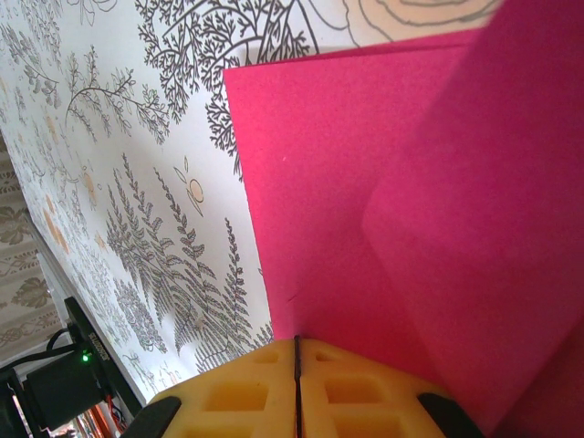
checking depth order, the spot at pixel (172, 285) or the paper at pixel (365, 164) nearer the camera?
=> paper at pixel (365, 164)
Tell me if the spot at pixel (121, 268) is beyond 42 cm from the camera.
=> nope
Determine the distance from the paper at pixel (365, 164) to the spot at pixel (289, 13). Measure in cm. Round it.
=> 3
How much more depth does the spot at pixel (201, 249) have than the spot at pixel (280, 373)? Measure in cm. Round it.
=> 5
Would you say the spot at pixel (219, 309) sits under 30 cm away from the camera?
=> yep
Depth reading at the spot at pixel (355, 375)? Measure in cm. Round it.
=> 7
